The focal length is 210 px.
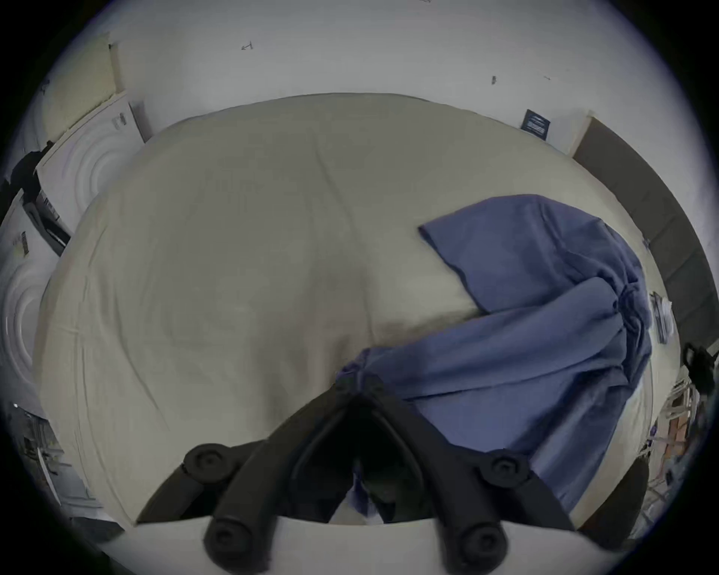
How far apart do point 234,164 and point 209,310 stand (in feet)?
0.746

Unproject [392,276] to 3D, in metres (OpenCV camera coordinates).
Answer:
(0.023, -0.009, 0.153)

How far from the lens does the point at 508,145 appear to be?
1.219 feet

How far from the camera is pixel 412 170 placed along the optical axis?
22.9cm

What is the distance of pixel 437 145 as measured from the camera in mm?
284

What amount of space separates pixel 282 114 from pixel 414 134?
1.035 ft

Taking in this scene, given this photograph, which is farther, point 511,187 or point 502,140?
point 502,140

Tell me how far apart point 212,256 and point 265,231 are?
53 mm

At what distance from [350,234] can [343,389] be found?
120mm

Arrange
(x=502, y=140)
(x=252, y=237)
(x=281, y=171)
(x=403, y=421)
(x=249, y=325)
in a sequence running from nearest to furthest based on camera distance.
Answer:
1. (x=403, y=421)
2. (x=249, y=325)
3. (x=252, y=237)
4. (x=281, y=171)
5. (x=502, y=140)

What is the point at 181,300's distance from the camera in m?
0.136

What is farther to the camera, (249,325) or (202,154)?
(202,154)

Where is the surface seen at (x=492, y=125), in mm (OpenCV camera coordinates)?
(437, -537, 472)

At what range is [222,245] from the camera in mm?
162

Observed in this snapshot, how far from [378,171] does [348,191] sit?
2.14 inches

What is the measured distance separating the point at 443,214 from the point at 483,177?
13.8 centimetres

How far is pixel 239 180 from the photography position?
0.690ft

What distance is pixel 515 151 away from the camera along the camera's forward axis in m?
0.354

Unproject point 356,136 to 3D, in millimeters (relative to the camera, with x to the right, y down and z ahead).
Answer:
(-5, -239, 279)

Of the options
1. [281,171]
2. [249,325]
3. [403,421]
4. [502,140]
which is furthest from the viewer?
[502,140]

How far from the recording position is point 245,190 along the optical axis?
199 millimetres

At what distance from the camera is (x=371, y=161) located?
234 mm

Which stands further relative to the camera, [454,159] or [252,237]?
[454,159]
